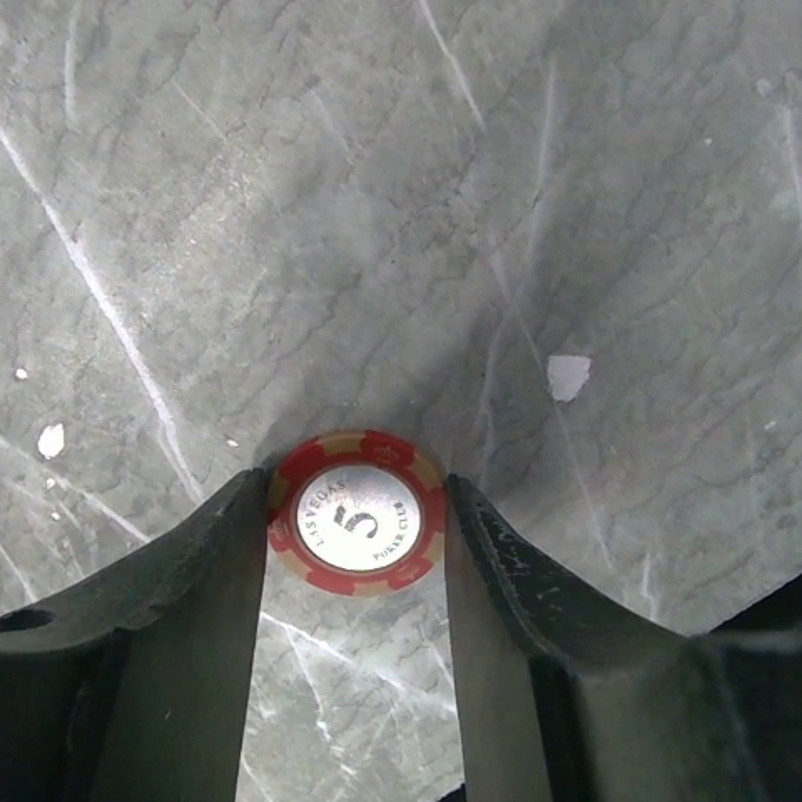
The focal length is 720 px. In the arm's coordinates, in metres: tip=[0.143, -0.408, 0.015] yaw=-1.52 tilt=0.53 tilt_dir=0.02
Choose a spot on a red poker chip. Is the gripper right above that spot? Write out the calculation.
Red poker chip: at (358, 485)
Spot straight below the gripper: (359, 490)
Error right in the image ≈ -0.001 m
Error up in the image ≈ 0.001 m
Image right, in the arm's axes = (cos(yaw), sin(yaw)) = (cos(-1.52), sin(-1.52)) = (0.051, -0.999)
Image up, in the arm's axes = (-sin(yaw), cos(yaw)) = (0.999, 0.051)
Move = error right · image right + error up · image up = -0.001 · (0.051, -0.999) + 0.001 · (0.999, 0.051) = (0.001, 0.001) m
Target = tip + move = (0.143, -0.408) + (0.001, 0.001) = (0.144, -0.407) m
Distance to move = √(0.001² + 0.001²) = 0.001 m
Lined up (within 0.02 m)? 0.001 < 0.02, so yes
